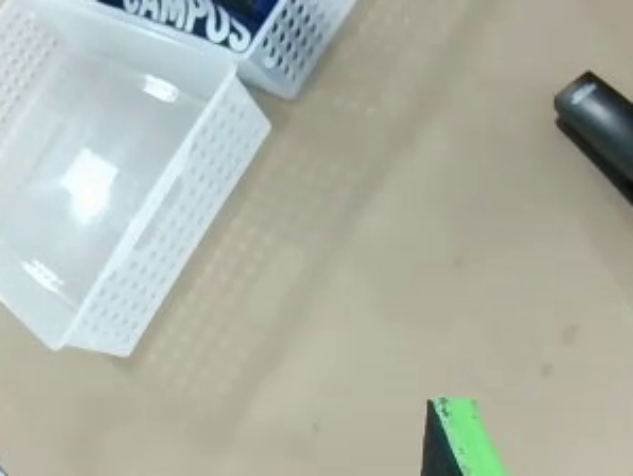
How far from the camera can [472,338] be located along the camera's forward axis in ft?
1.39

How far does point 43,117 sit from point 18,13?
0.10m

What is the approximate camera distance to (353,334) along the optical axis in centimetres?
45.6

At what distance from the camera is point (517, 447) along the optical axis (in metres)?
0.39

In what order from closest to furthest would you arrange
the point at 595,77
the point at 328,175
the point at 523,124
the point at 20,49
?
the point at 595,77, the point at 523,124, the point at 328,175, the point at 20,49

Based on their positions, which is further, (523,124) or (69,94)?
(69,94)

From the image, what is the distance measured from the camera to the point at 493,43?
48.5 centimetres

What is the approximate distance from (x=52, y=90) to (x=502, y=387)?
1.538 ft

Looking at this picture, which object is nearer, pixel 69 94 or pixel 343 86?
pixel 343 86

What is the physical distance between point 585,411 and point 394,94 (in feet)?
0.78

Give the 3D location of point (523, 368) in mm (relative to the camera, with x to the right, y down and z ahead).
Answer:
(113, 71, 406)

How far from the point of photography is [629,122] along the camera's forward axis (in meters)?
0.38

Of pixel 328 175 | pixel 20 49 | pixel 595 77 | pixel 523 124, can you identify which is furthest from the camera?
pixel 20 49

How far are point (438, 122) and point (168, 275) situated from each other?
20.4cm

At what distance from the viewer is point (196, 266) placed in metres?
0.52

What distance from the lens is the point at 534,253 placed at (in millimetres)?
426

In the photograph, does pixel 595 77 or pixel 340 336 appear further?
pixel 340 336

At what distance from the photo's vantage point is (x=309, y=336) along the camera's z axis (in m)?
0.47

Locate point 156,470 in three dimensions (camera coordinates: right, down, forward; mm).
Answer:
(-103, 151, 479)

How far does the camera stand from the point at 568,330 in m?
0.40

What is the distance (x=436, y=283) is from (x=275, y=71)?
0.18 m

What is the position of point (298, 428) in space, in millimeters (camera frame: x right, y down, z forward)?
(-10, 113, 449)

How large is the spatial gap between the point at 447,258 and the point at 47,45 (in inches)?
16.77
